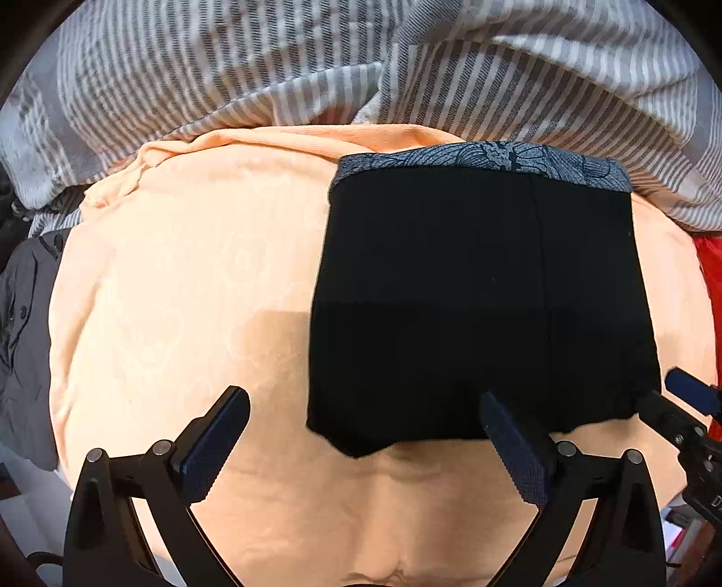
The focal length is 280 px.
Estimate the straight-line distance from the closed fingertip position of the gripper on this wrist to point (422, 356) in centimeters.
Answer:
3.5

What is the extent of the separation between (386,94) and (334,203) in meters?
0.105

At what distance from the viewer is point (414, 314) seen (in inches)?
5.73

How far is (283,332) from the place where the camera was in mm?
194

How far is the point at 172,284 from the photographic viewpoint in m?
0.196

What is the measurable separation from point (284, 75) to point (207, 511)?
36.2 centimetres

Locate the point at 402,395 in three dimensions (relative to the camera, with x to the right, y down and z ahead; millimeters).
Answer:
(21, 48, 143)

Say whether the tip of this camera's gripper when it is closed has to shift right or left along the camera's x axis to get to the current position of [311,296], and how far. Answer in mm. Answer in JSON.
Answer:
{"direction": "left", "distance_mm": 38}

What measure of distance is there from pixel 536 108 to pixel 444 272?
0.624ft

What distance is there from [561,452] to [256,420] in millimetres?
185

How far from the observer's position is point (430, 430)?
14.1 centimetres

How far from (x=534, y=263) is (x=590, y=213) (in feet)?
0.228

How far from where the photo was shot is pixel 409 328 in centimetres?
14.5

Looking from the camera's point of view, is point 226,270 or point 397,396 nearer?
point 397,396

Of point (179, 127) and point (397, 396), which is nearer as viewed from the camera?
point (397, 396)

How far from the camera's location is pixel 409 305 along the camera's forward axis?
0.481ft

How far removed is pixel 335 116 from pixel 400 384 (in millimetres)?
215

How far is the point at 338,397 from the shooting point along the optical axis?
154mm

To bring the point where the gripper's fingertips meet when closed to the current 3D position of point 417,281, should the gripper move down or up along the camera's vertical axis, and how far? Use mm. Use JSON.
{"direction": "up", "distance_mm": 47}

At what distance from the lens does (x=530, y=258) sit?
0.448ft

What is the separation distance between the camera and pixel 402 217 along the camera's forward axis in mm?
156

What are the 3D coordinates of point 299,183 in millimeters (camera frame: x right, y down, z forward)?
(-54, -105, 218)

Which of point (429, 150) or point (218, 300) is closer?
point (429, 150)

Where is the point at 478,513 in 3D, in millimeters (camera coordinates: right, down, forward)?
(99, 178, 173)

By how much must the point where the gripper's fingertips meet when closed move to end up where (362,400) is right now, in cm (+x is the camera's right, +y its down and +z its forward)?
(0.0, 1.8, 1.9)
